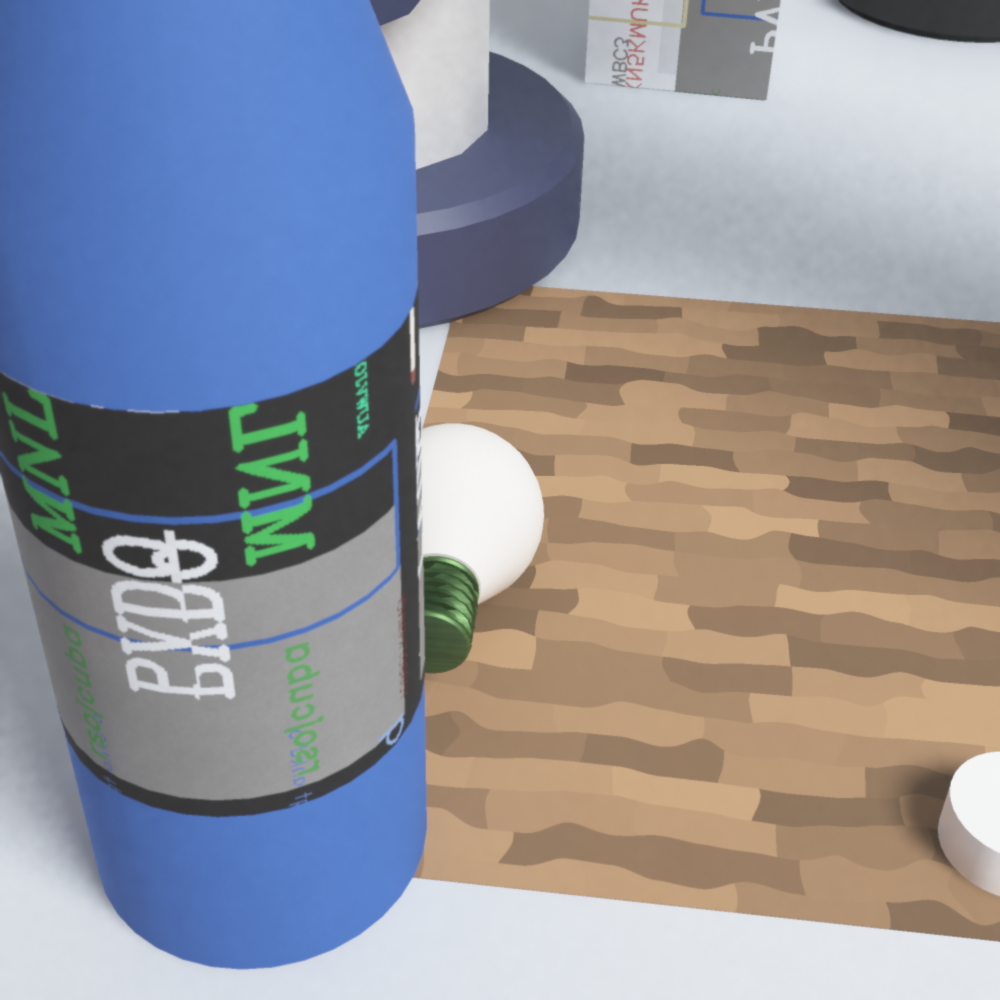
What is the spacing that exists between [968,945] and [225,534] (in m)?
0.15

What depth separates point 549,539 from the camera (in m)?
0.34

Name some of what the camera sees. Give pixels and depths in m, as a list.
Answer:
- bulb [471,532]: 0.292 m

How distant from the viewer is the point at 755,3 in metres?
0.51

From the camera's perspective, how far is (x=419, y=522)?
0.726 feet

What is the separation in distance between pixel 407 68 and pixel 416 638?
202mm

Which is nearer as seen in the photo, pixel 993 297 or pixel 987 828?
pixel 987 828

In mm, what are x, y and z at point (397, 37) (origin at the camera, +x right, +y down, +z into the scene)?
(-26, -118, 377)

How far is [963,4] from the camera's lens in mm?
560

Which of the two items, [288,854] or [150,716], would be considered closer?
[150,716]

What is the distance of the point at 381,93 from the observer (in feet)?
0.57

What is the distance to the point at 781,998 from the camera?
246 mm

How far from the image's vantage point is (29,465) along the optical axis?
189 millimetres

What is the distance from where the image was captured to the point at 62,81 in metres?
0.16

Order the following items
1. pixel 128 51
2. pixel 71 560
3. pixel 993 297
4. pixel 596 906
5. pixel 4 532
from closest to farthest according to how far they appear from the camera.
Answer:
1. pixel 128 51
2. pixel 71 560
3. pixel 596 906
4. pixel 4 532
5. pixel 993 297

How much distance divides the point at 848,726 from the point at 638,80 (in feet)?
1.01

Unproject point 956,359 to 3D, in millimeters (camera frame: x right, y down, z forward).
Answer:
(123, -38, 398)

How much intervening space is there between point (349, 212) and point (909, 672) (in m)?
0.18
